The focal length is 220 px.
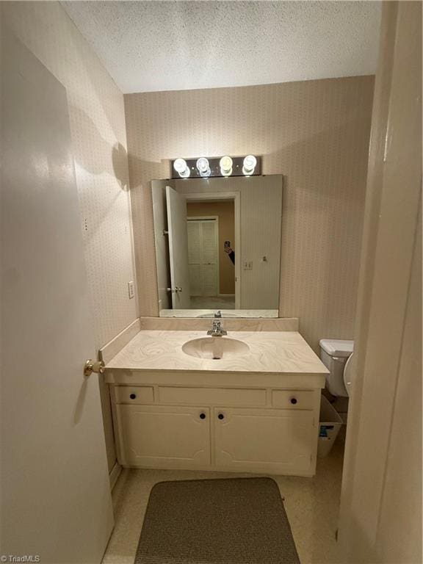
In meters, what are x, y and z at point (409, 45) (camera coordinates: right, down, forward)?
(0.35, -0.42, 0.39)

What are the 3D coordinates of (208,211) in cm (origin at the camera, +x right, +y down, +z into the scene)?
(-2, -49, 155)

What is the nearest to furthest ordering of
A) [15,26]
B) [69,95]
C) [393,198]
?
[393,198] < [15,26] < [69,95]

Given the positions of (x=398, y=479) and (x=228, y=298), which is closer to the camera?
(x=398, y=479)

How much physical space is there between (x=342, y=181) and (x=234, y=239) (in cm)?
76

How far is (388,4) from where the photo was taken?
17.1 inches

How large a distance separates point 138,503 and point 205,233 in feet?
5.33

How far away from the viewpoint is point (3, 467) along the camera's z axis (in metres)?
0.52

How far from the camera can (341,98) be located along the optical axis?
1.33m

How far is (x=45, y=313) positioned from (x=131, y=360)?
0.70 meters

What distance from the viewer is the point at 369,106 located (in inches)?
52.8

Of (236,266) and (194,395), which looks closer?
(194,395)

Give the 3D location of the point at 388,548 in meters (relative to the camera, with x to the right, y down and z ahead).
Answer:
(0.37, 0.55, 0.46)

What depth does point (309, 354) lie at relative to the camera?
1298 mm

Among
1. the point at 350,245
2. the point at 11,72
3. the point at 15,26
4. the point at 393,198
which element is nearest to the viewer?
the point at 393,198

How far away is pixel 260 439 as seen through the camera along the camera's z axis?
1246 mm

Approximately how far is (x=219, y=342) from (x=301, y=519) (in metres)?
0.98

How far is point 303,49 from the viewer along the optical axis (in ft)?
3.66

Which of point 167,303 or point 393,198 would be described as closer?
point 393,198

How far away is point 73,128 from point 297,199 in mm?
1274

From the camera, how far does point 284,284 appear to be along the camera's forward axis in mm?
1563

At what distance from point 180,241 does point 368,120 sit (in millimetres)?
1387

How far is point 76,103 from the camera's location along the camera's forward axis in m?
0.99
